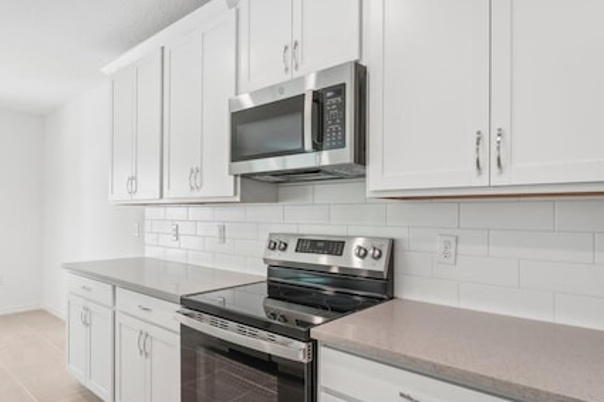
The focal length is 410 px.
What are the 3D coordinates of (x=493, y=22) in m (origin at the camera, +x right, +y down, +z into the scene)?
(0.59, -0.55, 1.28)

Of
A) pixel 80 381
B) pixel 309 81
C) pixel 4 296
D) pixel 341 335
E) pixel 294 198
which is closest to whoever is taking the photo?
pixel 341 335

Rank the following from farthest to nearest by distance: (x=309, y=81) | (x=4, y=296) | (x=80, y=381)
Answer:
(x=4, y=296) → (x=80, y=381) → (x=309, y=81)

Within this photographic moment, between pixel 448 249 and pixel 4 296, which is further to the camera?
pixel 4 296

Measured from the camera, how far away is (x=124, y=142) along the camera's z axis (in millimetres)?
2887

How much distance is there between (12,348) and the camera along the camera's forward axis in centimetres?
364

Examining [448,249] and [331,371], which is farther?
[448,249]

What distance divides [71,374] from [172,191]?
157 centimetres

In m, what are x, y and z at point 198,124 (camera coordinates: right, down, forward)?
(-0.59, -0.43, 2.28)

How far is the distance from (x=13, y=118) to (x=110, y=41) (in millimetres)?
2861

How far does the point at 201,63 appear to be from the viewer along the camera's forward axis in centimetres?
226

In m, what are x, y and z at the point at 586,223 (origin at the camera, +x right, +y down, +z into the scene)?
(0.95, 0.08, 1.40)

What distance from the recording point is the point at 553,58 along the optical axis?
3.89ft

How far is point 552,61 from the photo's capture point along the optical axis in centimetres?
119

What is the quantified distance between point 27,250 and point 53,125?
160 centimetres

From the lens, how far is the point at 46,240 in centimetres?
509

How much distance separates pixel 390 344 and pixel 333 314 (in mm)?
371

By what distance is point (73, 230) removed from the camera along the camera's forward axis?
4.54 metres

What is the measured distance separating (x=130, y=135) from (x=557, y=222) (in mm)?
2558

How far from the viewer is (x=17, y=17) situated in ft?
8.46

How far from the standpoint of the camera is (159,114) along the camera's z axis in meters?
2.55

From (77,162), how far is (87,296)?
241 centimetres

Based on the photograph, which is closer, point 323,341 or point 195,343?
point 323,341
